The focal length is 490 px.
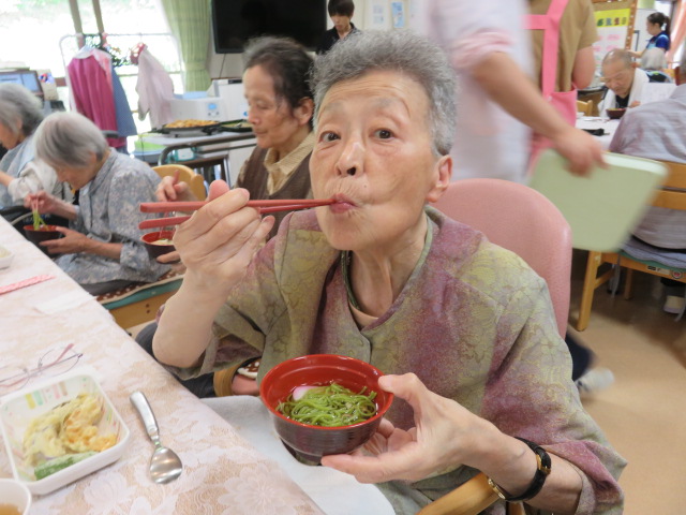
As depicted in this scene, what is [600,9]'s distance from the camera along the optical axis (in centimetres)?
784

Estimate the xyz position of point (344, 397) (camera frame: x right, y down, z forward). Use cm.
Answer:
(0, 24, 84)

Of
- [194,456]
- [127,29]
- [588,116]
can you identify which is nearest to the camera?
[194,456]

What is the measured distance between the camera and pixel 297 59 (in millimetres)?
2209

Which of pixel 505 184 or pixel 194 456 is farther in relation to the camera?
pixel 505 184

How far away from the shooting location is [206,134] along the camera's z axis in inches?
177

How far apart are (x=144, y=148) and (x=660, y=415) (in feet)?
14.1

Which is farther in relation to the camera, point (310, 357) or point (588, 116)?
point (588, 116)

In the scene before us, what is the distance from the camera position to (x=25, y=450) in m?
0.87

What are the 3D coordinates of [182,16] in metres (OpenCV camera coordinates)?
(-2.25, -3.37, 6.85)

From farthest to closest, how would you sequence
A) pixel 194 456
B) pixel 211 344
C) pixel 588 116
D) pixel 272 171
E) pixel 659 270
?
pixel 588 116 → pixel 659 270 → pixel 272 171 → pixel 211 344 → pixel 194 456

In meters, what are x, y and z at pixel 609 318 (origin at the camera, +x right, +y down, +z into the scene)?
(1.81, 0.41, 3.32)

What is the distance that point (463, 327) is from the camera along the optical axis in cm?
100

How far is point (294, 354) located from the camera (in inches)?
45.4

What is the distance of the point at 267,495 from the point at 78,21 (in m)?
7.35

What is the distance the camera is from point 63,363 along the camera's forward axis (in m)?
1.14

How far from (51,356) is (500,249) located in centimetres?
107

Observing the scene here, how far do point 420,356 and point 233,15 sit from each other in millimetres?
6803

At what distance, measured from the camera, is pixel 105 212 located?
2.48 meters

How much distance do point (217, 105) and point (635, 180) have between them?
512 centimetres

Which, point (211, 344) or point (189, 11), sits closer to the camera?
point (211, 344)

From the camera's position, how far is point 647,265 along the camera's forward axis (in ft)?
9.33

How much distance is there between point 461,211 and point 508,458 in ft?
2.41
